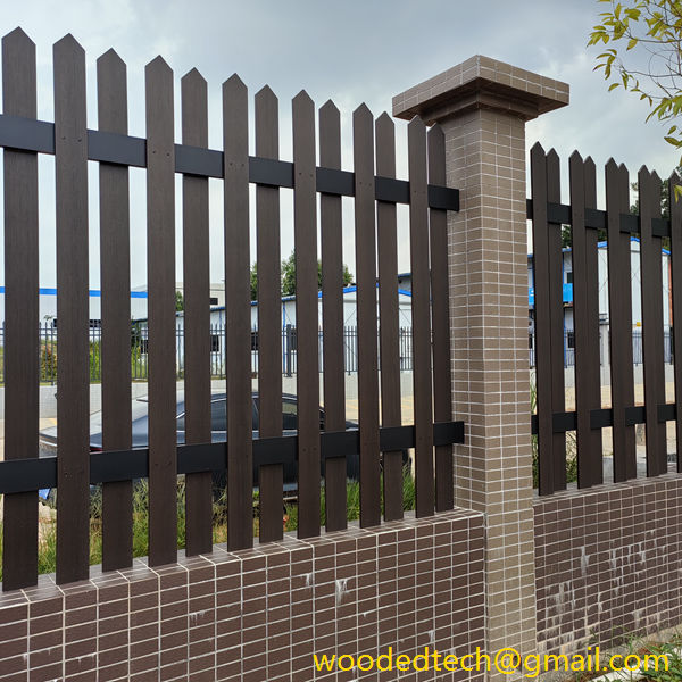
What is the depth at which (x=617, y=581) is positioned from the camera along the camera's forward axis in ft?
14.0

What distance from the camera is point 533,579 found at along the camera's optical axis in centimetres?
382

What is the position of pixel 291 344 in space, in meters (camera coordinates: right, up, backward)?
(-1.07, -0.09, -14.21)

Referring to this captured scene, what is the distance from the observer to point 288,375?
1326cm

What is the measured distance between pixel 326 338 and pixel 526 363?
135 cm

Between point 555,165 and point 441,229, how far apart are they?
105 centimetres

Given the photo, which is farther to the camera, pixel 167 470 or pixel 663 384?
pixel 663 384

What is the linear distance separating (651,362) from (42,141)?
4.19 metres

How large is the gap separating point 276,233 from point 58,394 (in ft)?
3.94

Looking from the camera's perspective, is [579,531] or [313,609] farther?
[579,531]

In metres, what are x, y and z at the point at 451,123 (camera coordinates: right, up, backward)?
(0.65, 1.28, -3.86)

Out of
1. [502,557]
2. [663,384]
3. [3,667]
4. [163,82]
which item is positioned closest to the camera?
[3,667]

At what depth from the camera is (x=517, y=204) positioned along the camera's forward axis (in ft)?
12.8

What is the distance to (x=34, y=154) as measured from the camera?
8.50 feet

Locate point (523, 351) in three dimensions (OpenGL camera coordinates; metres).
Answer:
(1.08, -0.06, -3.91)

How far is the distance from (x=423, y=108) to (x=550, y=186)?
0.97m

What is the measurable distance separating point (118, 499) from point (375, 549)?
1.28 m

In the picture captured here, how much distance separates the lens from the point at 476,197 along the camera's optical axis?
147 inches

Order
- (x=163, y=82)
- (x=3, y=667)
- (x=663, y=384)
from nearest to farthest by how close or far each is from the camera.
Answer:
1. (x=3, y=667)
2. (x=163, y=82)
3. (x=663, y=384)

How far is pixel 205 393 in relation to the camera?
2928 millimetres

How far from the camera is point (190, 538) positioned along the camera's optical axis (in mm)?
2908

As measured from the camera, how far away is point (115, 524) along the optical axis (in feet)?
8.96

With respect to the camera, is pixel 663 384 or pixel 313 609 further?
pixel 663 384
